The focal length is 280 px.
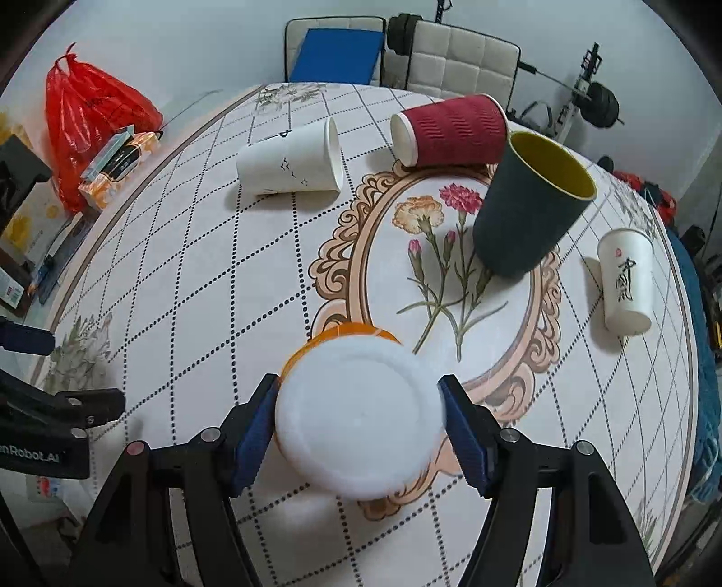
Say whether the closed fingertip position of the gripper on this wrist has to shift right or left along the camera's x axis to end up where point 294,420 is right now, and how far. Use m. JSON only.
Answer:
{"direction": "left", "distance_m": 0.022}

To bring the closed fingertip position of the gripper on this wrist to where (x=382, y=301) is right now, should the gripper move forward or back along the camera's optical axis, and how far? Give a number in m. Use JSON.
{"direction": "forward", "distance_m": 0.077}

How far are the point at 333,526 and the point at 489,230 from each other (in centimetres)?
23.9

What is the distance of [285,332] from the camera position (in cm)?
19.6

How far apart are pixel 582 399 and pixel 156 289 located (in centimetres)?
39.4

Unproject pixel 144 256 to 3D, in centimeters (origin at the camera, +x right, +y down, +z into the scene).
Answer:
(-23.0, -5.4, 23.1)

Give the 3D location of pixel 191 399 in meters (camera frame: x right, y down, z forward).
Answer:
(-0.125, 0.069, 0.172)

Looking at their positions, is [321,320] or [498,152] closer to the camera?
[321,320]

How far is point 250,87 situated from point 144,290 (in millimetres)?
499

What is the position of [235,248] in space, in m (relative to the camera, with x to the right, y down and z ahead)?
(-0.110, -0.052, 0.230)

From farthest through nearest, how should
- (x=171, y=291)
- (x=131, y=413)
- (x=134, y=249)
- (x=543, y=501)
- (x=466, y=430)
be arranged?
(x=134, y=249) > (x=171, y=291) > (x=131, y=413) > (x=543, y=501) > (x=466, y=430)

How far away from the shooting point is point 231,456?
0.065m

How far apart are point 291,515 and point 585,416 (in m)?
0.239

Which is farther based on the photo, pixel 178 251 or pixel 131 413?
pixel 178 251

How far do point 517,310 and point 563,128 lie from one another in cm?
206.9

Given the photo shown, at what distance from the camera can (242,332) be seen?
19.6 centimetres

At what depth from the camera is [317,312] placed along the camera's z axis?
203 mm

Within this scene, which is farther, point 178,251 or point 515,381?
point 178,251

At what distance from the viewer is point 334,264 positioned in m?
0.220

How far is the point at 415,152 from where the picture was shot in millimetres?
239

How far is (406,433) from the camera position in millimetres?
86

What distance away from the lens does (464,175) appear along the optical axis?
275 millimetres

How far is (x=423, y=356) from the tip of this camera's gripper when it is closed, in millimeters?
73

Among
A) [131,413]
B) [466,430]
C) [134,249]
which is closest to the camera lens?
[466,430]

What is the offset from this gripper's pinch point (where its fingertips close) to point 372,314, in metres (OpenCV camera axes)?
(0.009, -0.030, 0.072)

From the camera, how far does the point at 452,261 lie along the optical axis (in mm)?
223

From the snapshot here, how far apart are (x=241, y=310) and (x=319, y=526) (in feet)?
0.550
